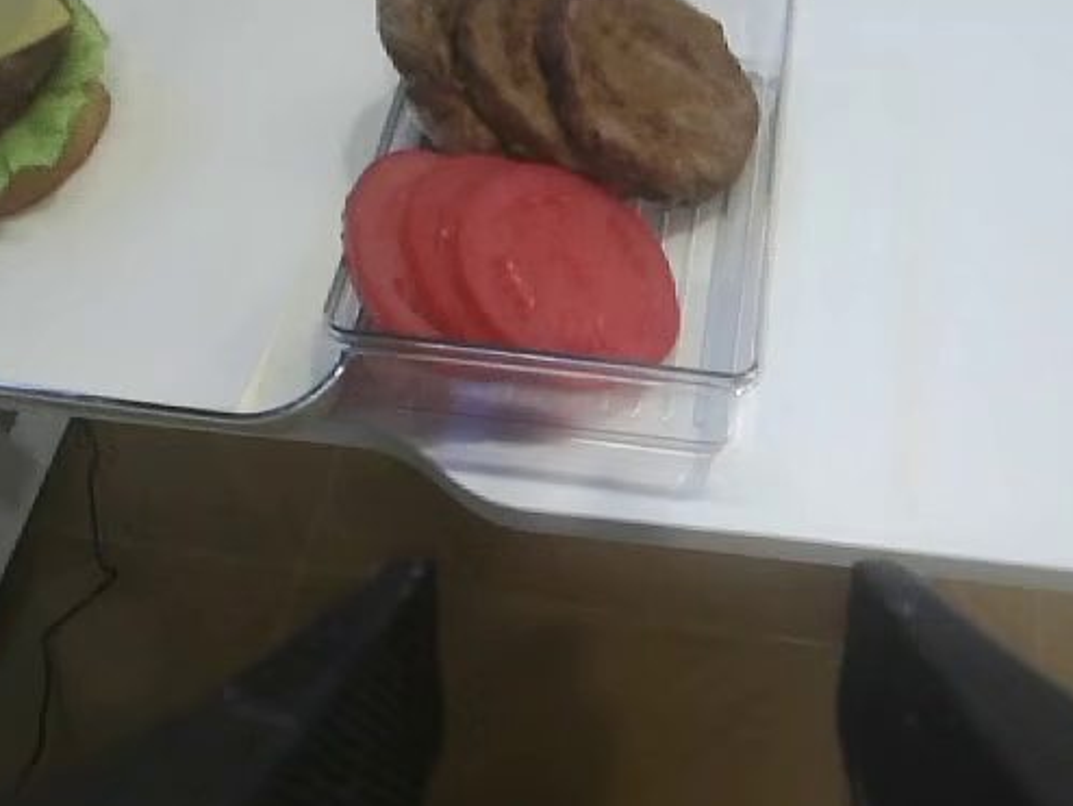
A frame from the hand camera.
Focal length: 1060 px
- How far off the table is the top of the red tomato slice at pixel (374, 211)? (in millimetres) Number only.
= 58
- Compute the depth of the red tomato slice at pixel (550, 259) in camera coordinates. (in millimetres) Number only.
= 351
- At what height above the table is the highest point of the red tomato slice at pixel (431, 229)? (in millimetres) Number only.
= 52
